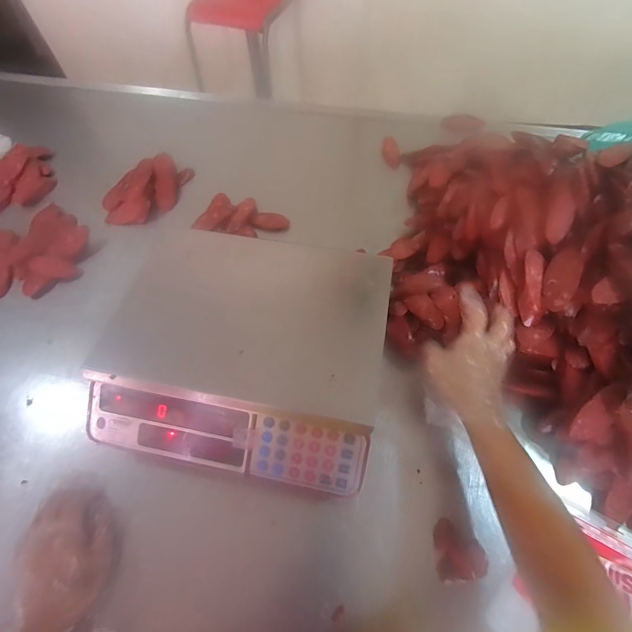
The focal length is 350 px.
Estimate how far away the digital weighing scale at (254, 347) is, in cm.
50.5
